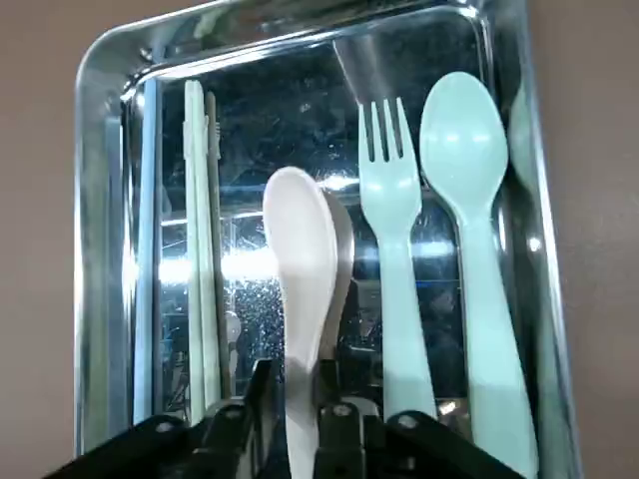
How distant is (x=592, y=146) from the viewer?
0.152 metres

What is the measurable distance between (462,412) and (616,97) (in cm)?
13.9

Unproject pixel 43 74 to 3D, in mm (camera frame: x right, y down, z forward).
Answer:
(-168, -101, 233)

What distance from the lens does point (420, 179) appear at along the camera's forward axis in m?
0.165

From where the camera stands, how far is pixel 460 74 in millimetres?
156

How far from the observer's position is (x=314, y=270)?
0.141m

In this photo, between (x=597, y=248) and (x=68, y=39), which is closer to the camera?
(x=597, y=248)

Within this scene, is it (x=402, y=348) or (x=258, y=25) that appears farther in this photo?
(x=258, y=25)

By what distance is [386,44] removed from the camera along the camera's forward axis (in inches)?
6.84

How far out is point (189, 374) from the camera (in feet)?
0.613

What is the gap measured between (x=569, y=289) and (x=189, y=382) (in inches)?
6.79

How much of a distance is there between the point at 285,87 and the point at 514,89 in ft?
0.330

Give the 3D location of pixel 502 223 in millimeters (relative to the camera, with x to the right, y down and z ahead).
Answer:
(72, -7, 153)

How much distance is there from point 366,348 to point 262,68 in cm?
14.2

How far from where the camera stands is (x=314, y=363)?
0.461ft

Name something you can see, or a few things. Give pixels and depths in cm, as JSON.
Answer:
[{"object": "pale chopsticks", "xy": [201, 250], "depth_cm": 18.7}, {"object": "mint fork", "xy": [389, 230], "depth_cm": 16.1}, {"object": "cream spoon", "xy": [301, 270], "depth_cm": 14.2}, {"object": "mint spoon", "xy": [464, 200], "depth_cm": 15.3}]

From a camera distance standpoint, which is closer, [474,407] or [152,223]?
[474,407]

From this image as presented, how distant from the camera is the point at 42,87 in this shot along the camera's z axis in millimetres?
232
